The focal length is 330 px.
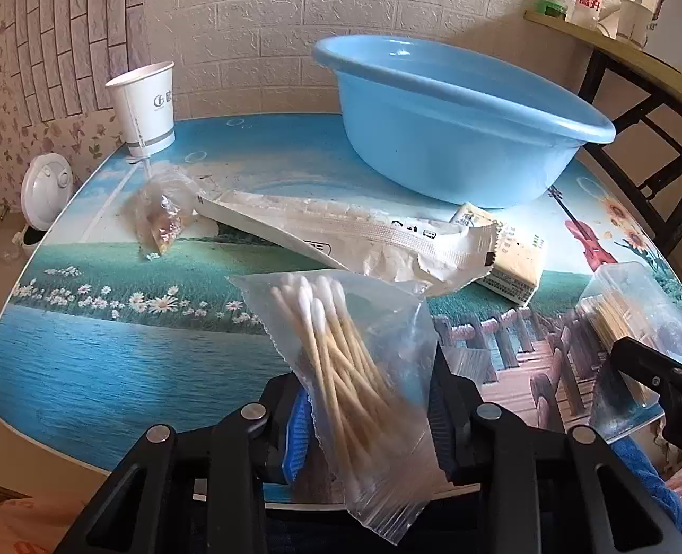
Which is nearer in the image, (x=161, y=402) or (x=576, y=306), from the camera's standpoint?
(x=161, y=402)

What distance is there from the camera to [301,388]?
9.4 centimetres

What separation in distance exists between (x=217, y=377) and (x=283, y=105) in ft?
2.37

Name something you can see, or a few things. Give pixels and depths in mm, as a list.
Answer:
- blue basin (457, 130): 160 mm
- white paper cup (145, 108): 231 mm
- long crumpled white wrapper (351, 236): 150 mm
- table (107, 374): 126 mm

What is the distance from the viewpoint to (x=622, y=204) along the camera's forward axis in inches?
10.70

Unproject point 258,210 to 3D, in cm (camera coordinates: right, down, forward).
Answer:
(-4.6, -3.6, 17.3)

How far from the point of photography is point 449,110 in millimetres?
148

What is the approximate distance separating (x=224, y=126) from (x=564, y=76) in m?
0.79

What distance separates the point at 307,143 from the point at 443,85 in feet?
0.56

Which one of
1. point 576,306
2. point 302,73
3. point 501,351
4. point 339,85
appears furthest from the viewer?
point 302,73

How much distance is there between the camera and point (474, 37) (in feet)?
1.74

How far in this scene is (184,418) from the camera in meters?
0.12

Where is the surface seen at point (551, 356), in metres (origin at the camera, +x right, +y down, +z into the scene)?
(0.111, 0.044, 0.144)

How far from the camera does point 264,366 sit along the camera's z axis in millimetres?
138

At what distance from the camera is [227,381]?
0.13 m

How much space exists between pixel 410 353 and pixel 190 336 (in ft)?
0.34

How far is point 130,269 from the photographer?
6.73 inches

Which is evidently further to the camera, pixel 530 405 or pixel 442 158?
pixel 442 158
